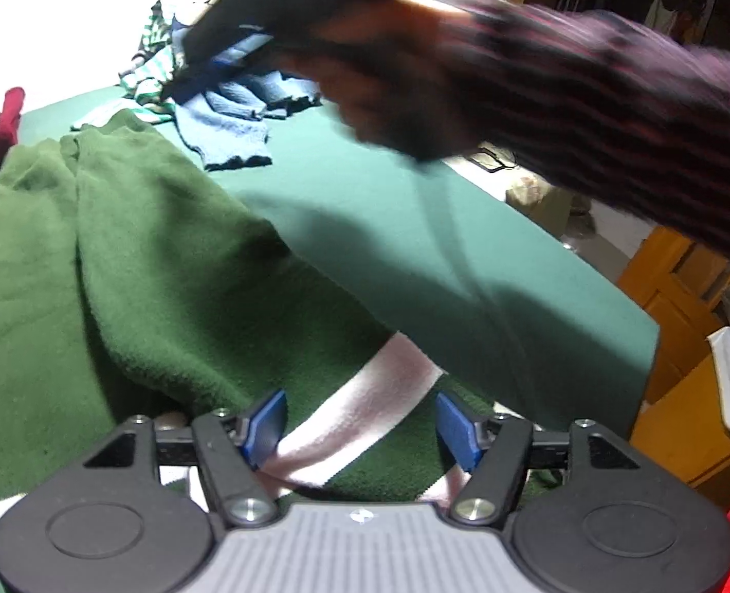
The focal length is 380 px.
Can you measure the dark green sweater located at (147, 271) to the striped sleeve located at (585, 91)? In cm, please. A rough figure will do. 24 cm.
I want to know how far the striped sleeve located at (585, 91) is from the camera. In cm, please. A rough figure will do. 14 cm.
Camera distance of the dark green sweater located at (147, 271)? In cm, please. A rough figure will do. 18 cm.
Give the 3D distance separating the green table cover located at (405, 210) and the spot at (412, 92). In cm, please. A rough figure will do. 15 cm.
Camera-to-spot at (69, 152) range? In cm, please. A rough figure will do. 27 cm.
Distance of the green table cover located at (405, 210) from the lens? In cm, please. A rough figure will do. 32 cm.
